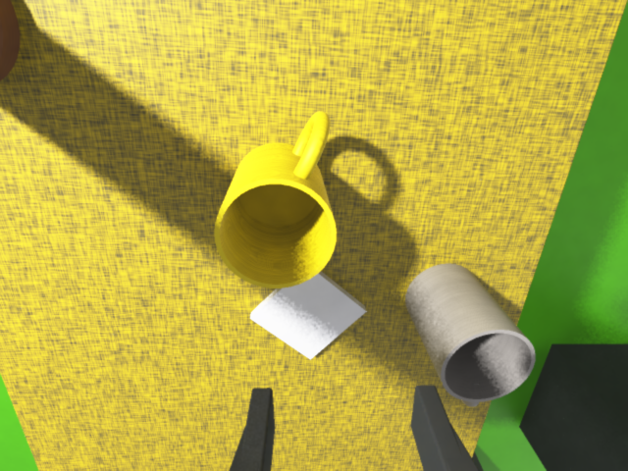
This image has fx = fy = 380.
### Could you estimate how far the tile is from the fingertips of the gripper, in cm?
23.2

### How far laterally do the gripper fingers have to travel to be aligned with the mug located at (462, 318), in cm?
10.4 right

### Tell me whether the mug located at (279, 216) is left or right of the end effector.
left

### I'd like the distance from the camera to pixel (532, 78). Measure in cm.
29.1

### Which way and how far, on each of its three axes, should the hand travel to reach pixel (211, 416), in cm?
11.9 left, 24.4 down, 21.6 forward

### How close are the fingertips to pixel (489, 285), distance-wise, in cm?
28.9

